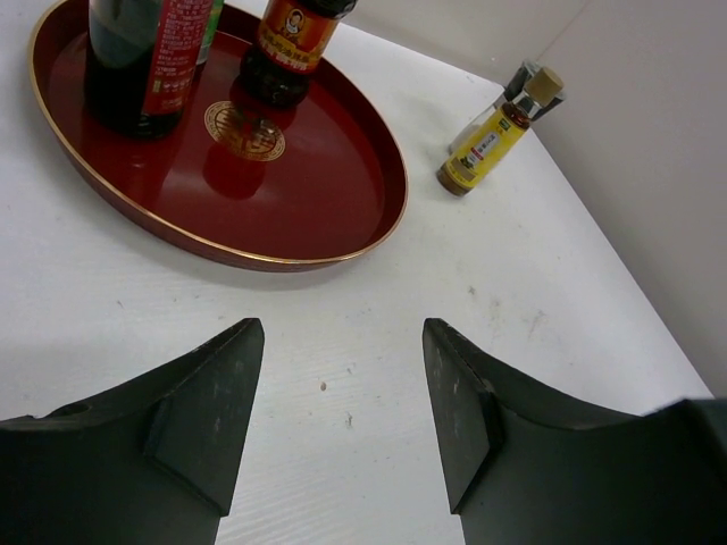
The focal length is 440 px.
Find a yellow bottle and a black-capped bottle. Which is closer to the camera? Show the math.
Yellow bottle: at (470, 164), depth ~ 47.7 cm
Black-capped bottle: at (297, 28), depth ~ 35.5 cm
Comparison: 35.5 < 47.7
Closer: black-capped bottle
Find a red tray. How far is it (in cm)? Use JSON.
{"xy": [309, 195], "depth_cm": 37.1}
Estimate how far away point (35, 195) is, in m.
0.26
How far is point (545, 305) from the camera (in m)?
0.48
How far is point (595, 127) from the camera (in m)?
0.74
